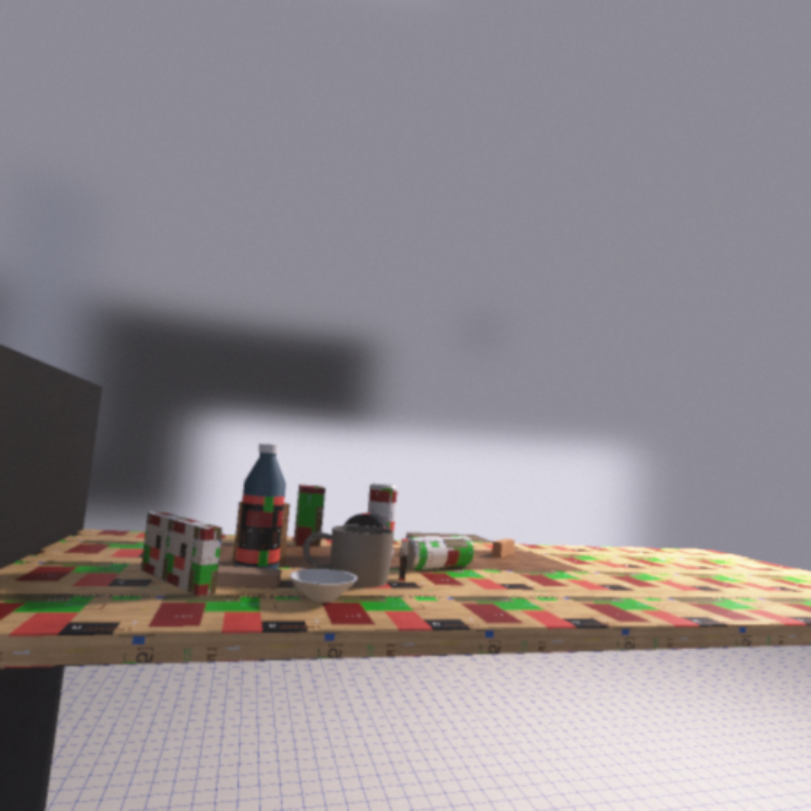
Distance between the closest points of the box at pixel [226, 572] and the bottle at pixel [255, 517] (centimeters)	3
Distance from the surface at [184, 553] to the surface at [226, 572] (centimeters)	6
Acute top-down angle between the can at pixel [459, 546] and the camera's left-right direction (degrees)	37
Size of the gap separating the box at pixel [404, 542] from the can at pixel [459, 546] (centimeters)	5
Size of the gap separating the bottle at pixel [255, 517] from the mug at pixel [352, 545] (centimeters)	4
